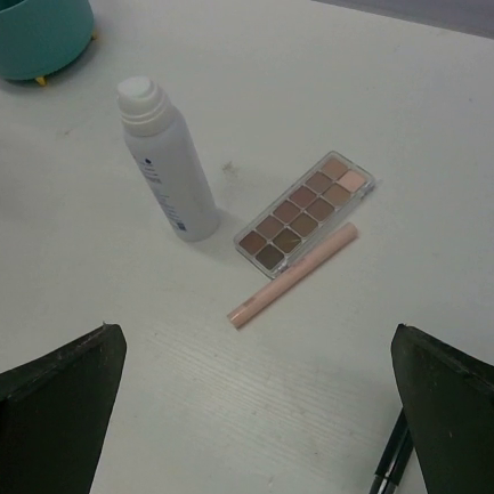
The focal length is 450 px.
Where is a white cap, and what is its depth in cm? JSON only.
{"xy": [148, 111], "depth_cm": 27.5}
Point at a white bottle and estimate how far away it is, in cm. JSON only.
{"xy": [159, 139], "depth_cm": 29.0}
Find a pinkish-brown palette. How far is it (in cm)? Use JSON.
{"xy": [300, 217], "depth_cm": 39.0}
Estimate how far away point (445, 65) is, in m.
0.452
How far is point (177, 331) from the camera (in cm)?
36.3
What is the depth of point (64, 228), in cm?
42.4
